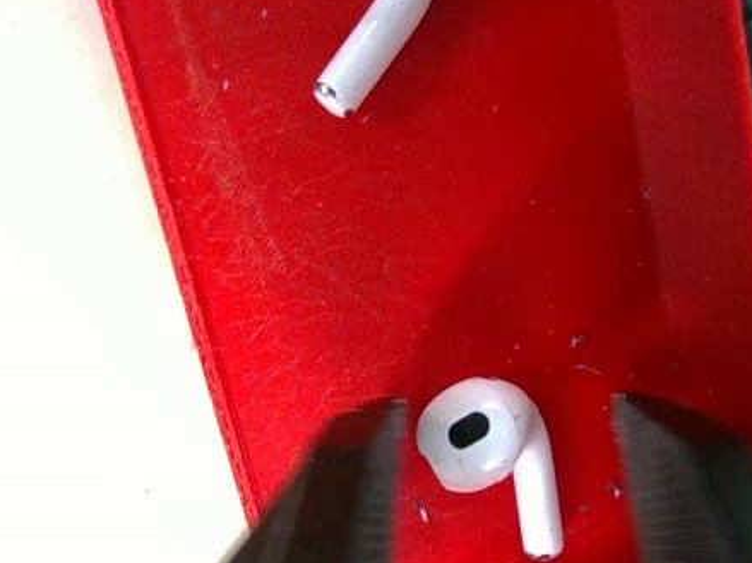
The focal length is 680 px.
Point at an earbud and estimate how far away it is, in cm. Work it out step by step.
Location: (480, 430)
Edges: (438, 394), (560, 515)
Span in the image = sqrt((560 - 438)^2 + (515 - 394)^2) = 172 px
Physical span: about 2.8 cm
Distance = focal length * physical span / span in the image = 680 * 2.8 / 172 = 11.1 cm
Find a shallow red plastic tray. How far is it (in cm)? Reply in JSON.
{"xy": [538, 209], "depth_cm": 10.6}
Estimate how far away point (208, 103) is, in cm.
10.1
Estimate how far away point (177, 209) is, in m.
0.105
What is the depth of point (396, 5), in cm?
9.2
